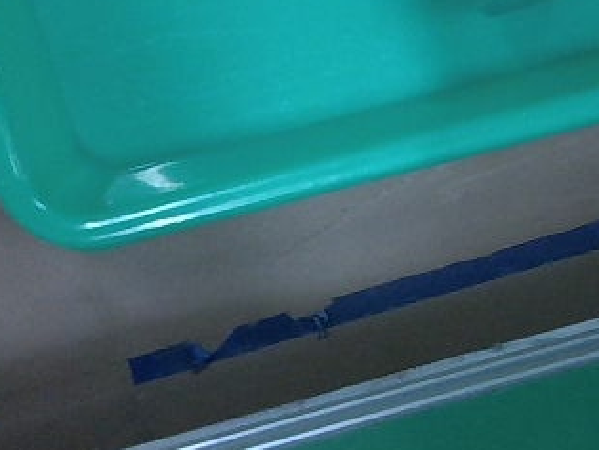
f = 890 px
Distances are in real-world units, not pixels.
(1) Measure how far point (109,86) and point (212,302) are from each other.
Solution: 81 millimeters.
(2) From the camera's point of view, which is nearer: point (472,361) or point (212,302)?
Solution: Point (472,361).
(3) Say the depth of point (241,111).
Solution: 299 millimeters.
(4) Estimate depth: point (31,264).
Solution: 318 millimeters.
